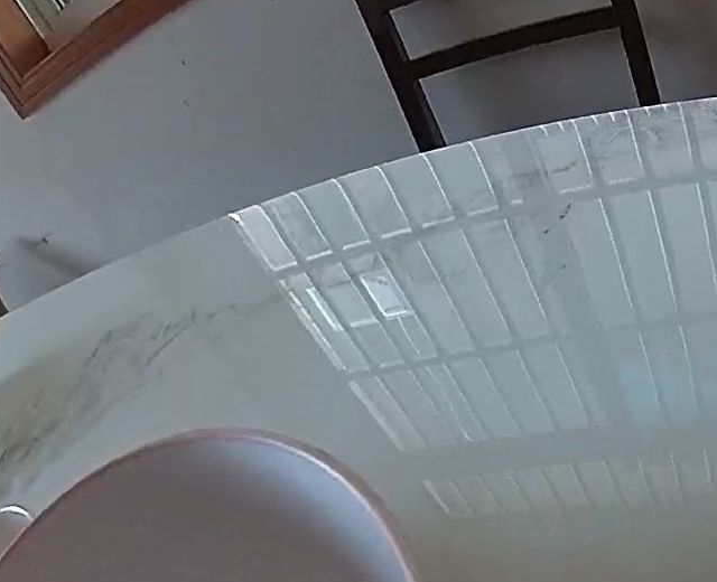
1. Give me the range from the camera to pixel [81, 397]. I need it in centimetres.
Depth: 42.1 cm.
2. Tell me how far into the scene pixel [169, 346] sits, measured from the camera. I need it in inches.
It's 15.8 in away.
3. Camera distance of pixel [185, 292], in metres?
It's about 0.445 m away.
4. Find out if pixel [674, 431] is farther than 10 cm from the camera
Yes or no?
Yes.
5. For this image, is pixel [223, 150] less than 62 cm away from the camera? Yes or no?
No.
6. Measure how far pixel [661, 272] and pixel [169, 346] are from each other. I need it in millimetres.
Just about 276 mm.
